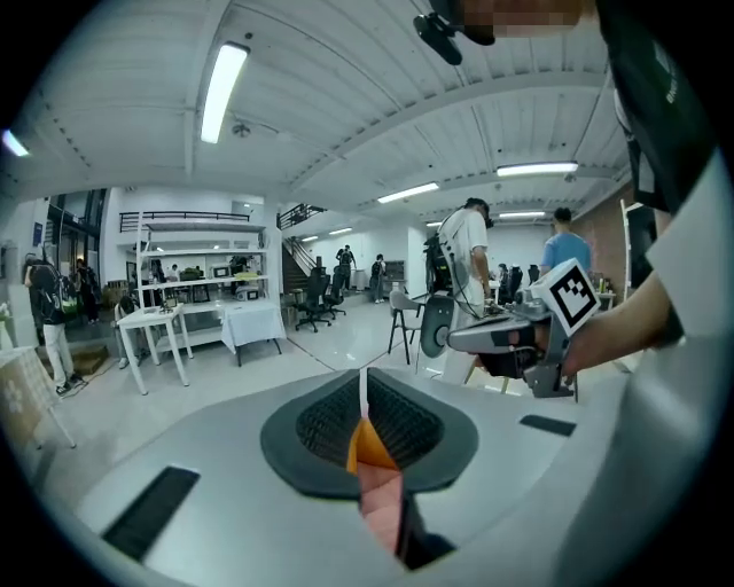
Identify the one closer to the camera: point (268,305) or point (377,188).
point (268,305)
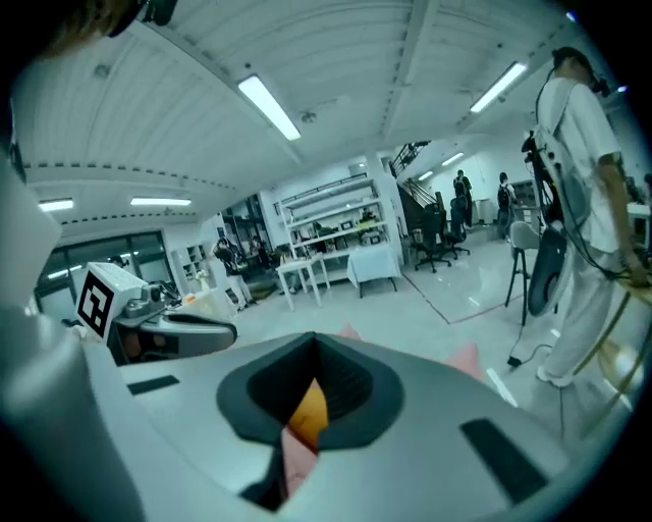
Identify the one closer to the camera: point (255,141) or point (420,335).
point (420,335)
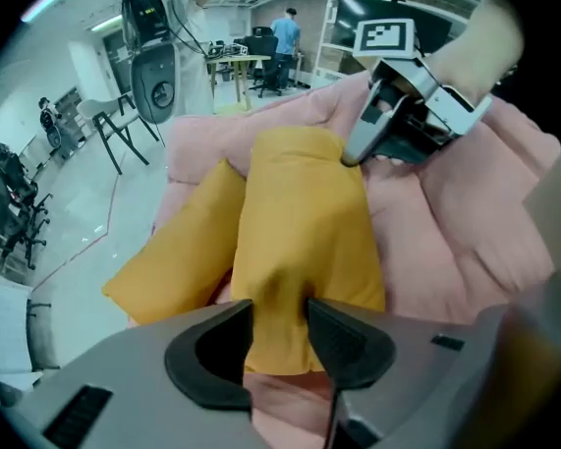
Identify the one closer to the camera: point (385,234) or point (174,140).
point (385,234)
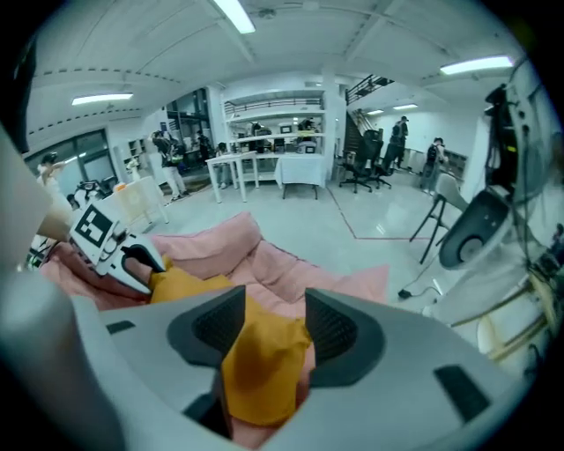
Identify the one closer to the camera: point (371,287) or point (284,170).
point (371,287)
